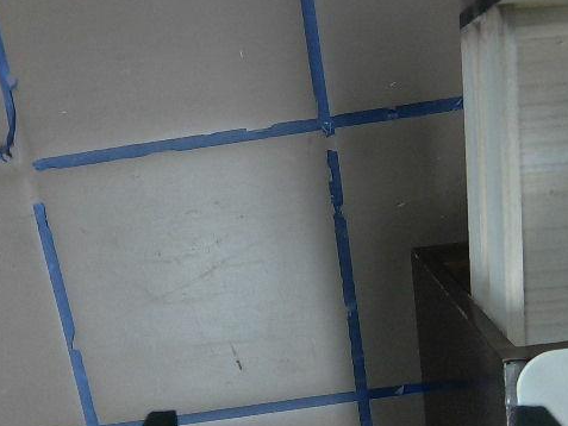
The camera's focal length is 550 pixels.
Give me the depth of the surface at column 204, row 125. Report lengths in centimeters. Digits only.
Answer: 44.0
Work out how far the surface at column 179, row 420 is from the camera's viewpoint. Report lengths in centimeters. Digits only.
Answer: 49.0
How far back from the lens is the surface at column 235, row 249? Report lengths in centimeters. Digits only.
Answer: 45.8
